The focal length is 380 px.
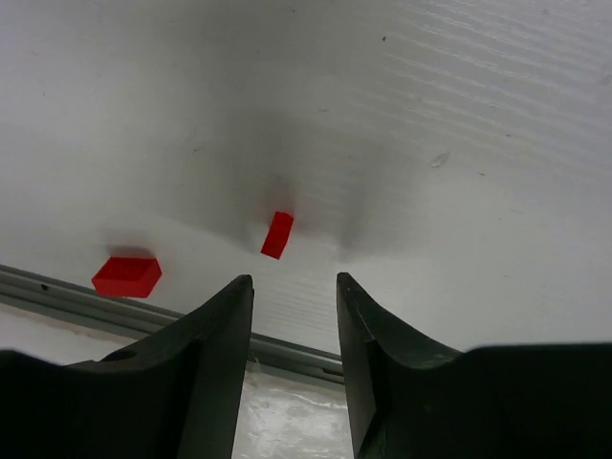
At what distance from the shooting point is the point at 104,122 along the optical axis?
0.14 meters

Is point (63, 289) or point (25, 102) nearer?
point (25, 102)

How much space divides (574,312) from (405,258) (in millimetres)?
79

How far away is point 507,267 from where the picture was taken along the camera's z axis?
5.97 inches

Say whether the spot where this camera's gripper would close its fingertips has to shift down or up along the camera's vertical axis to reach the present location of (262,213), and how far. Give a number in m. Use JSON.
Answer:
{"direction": "up", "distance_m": 0.027}

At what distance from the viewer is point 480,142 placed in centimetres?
12.3

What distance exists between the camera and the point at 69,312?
211 millimetres

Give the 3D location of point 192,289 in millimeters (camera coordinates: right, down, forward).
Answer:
(-56, 27, 182)

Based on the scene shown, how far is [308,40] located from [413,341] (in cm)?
8.9

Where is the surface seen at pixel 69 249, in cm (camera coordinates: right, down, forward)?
(-11.2, 0.8, 17.6)

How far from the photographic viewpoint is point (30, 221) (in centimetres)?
16.9

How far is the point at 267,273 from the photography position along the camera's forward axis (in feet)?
0.56

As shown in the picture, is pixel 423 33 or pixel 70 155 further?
pixel 70 155

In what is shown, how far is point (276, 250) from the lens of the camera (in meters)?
0.14

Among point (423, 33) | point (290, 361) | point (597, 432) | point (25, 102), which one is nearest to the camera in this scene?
point (597, 432)

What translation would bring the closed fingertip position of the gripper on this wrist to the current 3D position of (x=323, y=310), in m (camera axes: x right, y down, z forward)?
(0.013, 0.018, 0.031)

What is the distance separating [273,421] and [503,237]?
0.611ft

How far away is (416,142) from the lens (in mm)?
126

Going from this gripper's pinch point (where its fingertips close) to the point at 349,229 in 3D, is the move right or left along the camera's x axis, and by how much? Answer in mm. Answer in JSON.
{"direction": "right", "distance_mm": 22}

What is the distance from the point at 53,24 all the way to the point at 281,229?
99mm

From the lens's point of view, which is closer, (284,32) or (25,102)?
(284,32)

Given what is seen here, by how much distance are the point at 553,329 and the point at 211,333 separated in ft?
0.52

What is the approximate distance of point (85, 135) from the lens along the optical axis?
13.9 centimetres

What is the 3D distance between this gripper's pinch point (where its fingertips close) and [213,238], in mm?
41

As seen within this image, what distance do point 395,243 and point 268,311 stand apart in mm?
72

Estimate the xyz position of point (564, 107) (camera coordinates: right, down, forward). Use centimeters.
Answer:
(7.8, -3.8, 11.4)

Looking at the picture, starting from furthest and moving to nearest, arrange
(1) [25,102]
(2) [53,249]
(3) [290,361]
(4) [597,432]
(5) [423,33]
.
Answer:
(3) [290,361] > (2) [53,249] > (1) [25,102] > (5) [423,33] > (4) [597,432]
